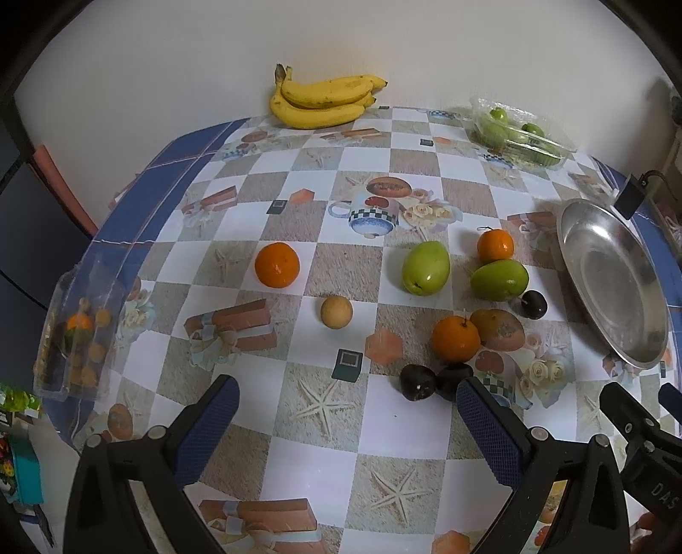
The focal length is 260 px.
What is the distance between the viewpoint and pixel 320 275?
24.0 cm

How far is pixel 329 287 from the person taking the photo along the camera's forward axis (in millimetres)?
233

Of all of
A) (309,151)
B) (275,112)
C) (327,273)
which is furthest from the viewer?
(275,112)

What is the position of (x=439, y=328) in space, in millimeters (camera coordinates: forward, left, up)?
(181, -68, -20)

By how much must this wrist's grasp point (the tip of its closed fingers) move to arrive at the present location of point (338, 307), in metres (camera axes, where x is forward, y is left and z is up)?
(0.070, 0.005, 0.029)

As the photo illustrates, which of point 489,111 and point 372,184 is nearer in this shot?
point 372,184

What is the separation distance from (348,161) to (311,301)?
0.690 feet

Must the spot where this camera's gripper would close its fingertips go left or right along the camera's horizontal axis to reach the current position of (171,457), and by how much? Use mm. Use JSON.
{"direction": "left", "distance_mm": 52}

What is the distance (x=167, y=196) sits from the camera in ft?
1.138

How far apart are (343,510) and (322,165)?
37.8 cm

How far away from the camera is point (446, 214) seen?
26.0cm

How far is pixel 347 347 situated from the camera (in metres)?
0.205

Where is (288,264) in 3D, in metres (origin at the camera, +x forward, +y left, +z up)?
(0.216, 0.048, 0.030)

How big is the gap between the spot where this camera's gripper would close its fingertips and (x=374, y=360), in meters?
0.073

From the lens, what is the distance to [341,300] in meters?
0.204

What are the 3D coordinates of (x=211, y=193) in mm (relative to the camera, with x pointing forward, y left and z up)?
(324, 196, 156)

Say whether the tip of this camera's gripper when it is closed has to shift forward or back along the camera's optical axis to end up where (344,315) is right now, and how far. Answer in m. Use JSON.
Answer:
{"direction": "forward", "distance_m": 0.070}

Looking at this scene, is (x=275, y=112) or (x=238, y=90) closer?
(x=275, y=112)

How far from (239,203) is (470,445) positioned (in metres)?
0.360

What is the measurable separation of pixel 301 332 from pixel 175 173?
43.2cm

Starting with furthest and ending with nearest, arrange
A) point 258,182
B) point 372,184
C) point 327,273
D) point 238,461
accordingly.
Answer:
1. point 258,182
2. point 372,184
3. point 327,273
4. point 238,461

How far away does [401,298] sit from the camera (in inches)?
8.73

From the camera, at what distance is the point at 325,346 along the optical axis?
0.680ft

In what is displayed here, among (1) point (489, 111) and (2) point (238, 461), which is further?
(1) point (489, 111)

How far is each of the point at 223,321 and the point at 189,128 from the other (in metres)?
0.600

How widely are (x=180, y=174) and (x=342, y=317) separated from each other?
1.419 ft

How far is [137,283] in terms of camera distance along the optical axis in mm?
264
